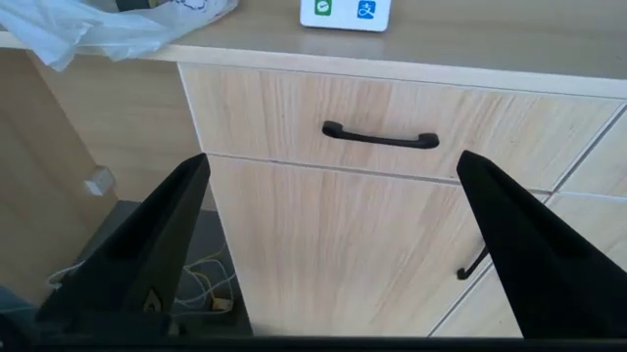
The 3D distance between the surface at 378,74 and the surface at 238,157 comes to 0.221 m.
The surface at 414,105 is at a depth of 0.350 m.
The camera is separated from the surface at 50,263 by 1.059 m.
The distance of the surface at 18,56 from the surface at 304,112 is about 0.970 m.
